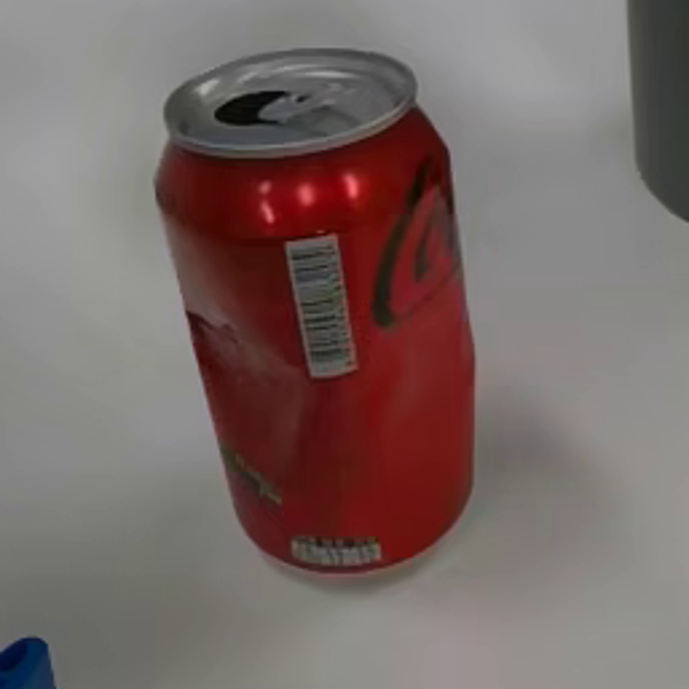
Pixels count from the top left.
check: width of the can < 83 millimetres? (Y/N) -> Y.
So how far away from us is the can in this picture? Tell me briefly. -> Approximately 222 millimetres.
